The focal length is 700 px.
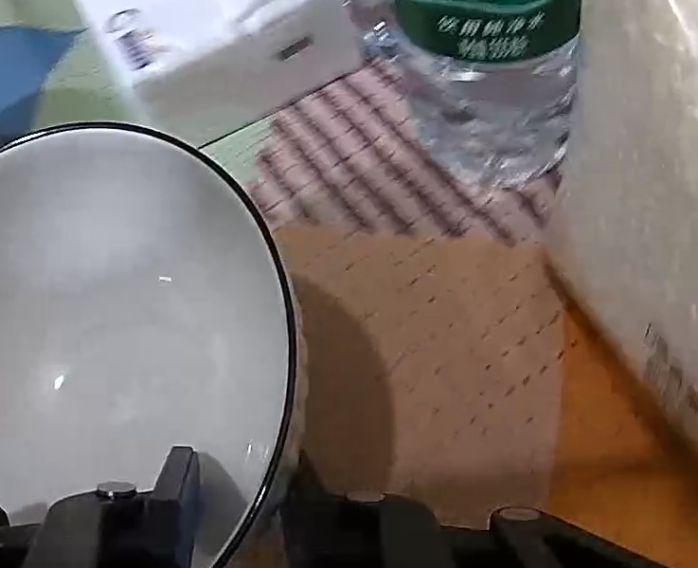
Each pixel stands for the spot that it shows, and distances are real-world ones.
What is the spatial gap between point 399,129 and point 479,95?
0.066 m

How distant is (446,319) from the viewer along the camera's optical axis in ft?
0.733

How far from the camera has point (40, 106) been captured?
0.319m

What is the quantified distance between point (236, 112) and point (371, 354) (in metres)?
0.116

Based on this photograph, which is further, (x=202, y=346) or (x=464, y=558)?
(x=202, y=346)

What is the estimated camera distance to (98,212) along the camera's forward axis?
0.517ft

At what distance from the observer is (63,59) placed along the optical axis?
336 mm

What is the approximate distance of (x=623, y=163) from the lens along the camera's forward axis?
0.133 meters

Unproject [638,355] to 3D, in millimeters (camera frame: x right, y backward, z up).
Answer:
(71, -161, -16)

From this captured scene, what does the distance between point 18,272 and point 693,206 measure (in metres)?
0.148

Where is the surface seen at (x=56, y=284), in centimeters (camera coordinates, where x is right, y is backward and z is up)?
(-7.2, -16.3, 0.0)

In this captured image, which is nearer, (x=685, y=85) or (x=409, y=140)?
(x=685, y=85)

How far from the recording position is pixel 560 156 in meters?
0.236

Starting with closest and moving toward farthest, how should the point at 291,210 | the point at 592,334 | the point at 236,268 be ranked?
the point at 236,268, the point at 592,334, the point at 291,210

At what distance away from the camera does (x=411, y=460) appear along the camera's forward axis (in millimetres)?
202

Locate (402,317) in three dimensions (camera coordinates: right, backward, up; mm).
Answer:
(17, -227, -11)

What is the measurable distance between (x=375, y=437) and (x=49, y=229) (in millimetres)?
111

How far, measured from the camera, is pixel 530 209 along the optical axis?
238 millimetres

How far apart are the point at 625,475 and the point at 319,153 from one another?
160 mm

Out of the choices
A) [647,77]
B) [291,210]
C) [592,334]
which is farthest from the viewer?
[291,210]

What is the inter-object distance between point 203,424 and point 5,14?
34.7 centimetres

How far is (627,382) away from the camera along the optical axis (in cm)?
20.1

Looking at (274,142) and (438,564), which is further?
(274,142)
